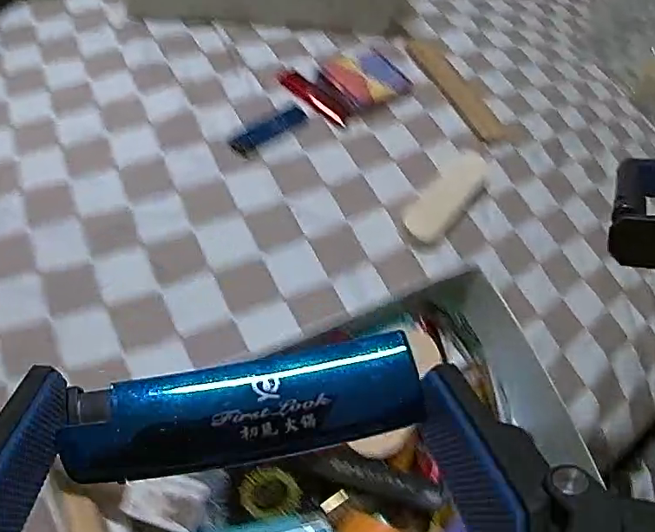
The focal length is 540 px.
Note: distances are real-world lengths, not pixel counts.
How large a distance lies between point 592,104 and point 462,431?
69.1cm

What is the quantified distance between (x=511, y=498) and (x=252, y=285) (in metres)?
0.32

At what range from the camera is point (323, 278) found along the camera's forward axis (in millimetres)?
398

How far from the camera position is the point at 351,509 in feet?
0.92

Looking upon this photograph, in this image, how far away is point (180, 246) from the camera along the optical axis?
37.8 cm

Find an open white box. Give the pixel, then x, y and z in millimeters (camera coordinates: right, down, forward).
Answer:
[516, 372], at (142, 79, 375)

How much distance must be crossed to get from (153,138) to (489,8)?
1.814 ft

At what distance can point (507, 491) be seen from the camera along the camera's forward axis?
7.5cm

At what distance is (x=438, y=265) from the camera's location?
434 millimetres

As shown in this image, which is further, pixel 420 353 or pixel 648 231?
pixel 420 353

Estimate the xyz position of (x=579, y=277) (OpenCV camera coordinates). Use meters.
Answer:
(0.242, 0.014, 0.470)

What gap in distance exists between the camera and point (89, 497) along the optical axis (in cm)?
25.6

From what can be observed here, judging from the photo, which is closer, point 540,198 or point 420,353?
point 420,353

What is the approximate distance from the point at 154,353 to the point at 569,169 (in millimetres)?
473

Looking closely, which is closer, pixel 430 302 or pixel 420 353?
pixel 420 353

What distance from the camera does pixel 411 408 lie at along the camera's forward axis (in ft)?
0.37

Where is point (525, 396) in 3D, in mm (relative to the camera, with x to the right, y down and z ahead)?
(149, 97, 372)

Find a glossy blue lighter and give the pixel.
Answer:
(244,423)

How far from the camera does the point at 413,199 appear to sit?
1.521ft
